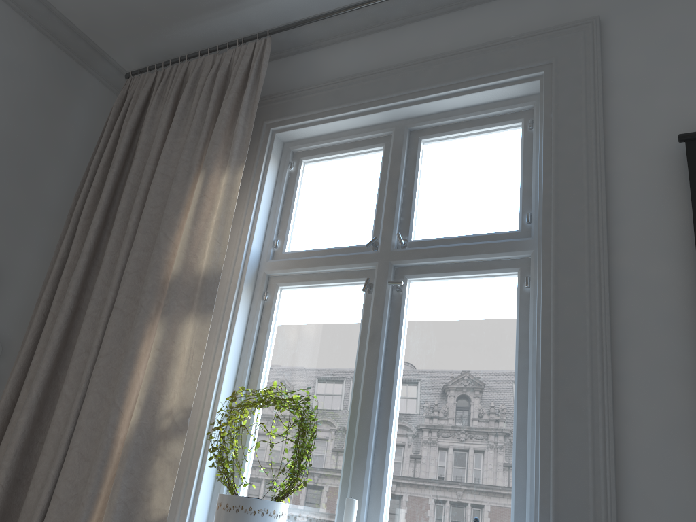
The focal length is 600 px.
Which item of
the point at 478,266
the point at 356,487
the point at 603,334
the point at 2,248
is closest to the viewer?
the point at 603,334

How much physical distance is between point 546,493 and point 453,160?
1.17 m

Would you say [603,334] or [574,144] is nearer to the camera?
[603,334]

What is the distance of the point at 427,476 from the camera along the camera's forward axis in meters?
1.75

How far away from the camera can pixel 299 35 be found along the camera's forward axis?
2.53 metres

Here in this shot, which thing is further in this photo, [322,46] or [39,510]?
[322,46]

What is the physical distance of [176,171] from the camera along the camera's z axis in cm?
221

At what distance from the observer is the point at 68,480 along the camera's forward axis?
1845mm

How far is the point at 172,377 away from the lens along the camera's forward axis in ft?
6.22

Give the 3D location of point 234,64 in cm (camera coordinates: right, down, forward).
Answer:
(-46, -83, 242)

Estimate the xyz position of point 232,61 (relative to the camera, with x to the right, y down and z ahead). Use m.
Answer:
(-0.47, -0.85, 2.44)

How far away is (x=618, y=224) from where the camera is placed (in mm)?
1662

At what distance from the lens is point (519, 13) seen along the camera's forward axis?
2.12 metres

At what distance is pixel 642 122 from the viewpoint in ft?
5.74

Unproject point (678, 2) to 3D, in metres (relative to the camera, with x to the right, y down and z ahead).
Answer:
(1.02, -0.83, 1.85)

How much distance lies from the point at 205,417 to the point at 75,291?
0.69 meters

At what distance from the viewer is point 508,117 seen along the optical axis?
2.09 meters

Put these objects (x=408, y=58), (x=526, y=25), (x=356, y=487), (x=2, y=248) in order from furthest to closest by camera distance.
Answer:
(x=2, y=248) → (x=408, y=58) → (x=526, y=25) → (x=356, y=487)

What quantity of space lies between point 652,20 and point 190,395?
184 centimetres

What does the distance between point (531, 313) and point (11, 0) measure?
2456 millimetres

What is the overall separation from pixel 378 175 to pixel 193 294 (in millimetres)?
819

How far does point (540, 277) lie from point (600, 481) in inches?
22.1

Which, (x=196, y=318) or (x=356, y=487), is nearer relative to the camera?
(x=356, y=487)
